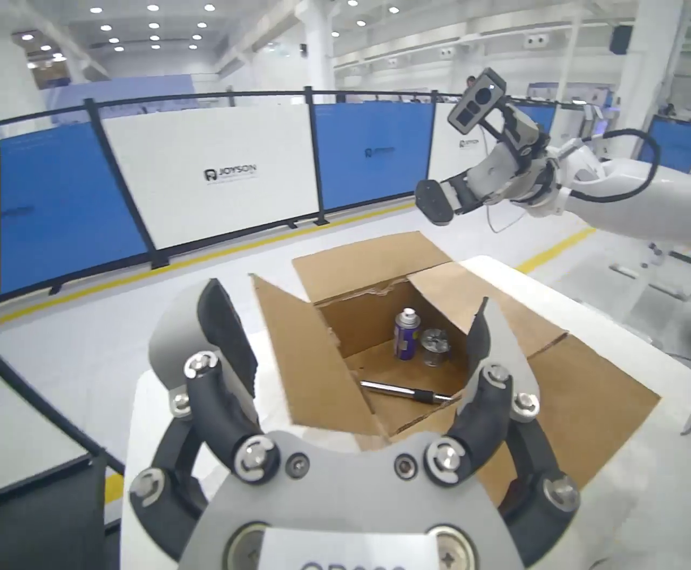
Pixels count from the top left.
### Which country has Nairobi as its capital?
Kenya

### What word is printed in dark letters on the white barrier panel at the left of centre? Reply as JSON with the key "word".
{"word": "JOYSON"}

### which one is more distant the surface at (165, 104) or the surface at (567, 244)
Answer in a sentence.
Comparing the surface at (165, 104) with the surface at (567, 244), the object at greater depth is the surface at (567, 244).

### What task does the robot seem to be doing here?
Packing or unpacking a box

### distance camera the surface at (418, 442)
Answer in a sentence.
Looking through the camera, the surface at (418, 442) is about 0.06 m away.

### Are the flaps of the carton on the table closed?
No, the flaps are open.

### Please report the distance between the lens and the purple spray can at (406, 334). Answer in a sentence.
The range from the camera to the purple spray can at (406, 334) is 0.46 m.

### Now determine: the short metal tin at (435, 347) or the surface at (569, 59), which is farther from the camera? Answer in a sentence.
Of the short metal tin at (435, 347) and the surface at (569, 59), the more remote from the camera is the surface at (569, 59).

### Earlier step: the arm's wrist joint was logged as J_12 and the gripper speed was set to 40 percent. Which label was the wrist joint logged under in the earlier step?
The wrist joint was logged as J_12.

